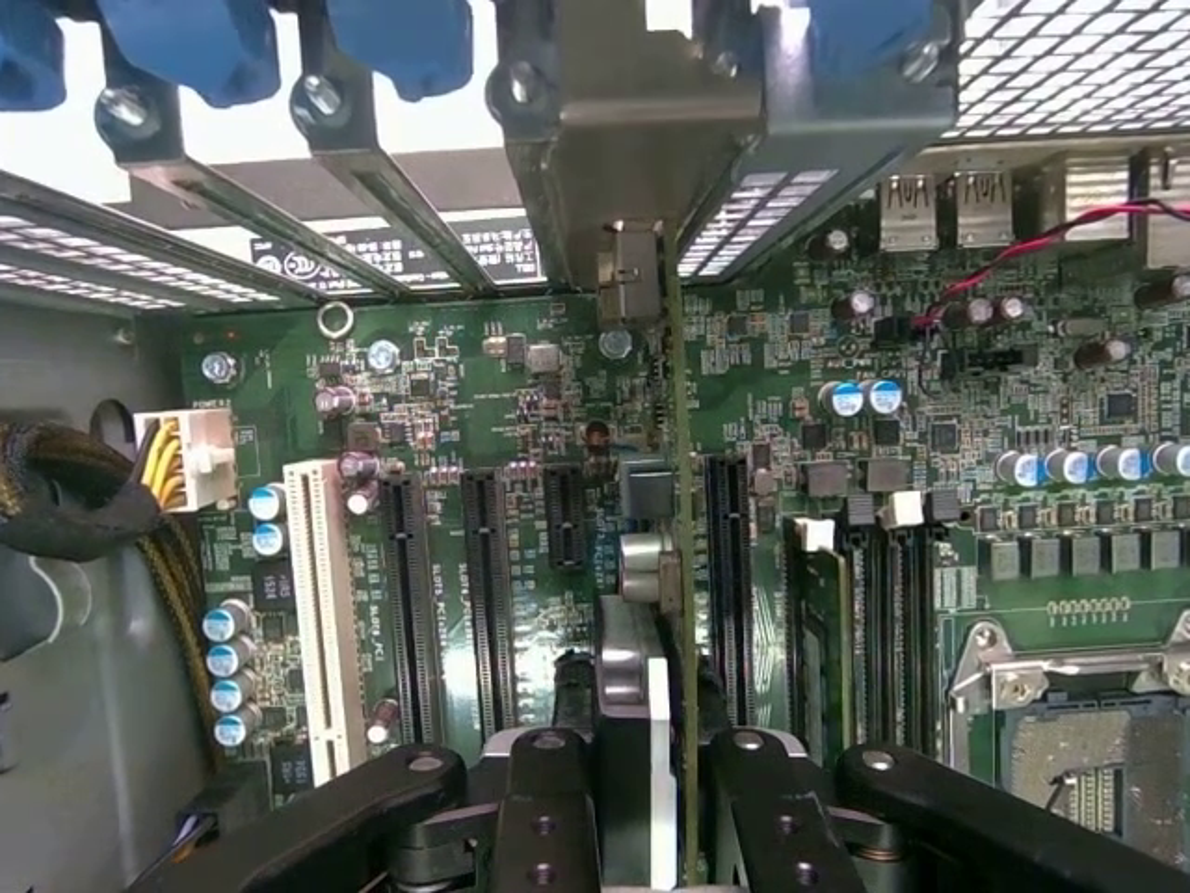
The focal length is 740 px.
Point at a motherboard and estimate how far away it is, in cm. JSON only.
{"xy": [939, 557], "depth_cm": 19.1}
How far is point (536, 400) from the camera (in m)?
0.19
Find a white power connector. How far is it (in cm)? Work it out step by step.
Location: (205, 428)
Edge pixels: (181, 409), (191, 511)
Size in the image = √((191 - 181)² + (511 - 409)²) = 102 px
Real size ≈ 2.3 cm
Distance from the camera = focal length × real size / size in the image = 740 × 2.3 / 102 = 16.7 cm
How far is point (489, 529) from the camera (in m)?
0.18
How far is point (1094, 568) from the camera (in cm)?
18.3
